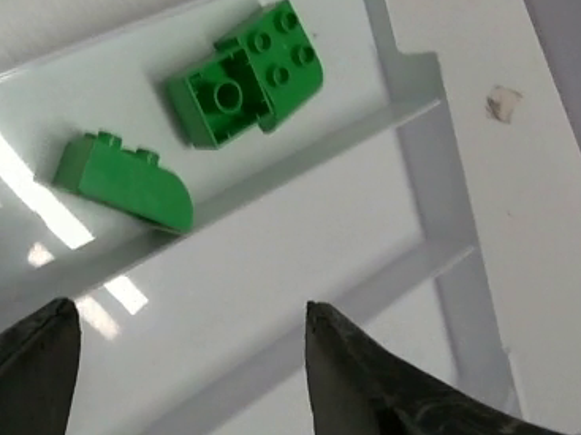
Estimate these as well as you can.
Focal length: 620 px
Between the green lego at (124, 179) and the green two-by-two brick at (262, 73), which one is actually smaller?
the green lego

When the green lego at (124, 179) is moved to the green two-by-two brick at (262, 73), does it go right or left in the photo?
right

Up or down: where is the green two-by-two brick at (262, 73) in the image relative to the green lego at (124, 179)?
up

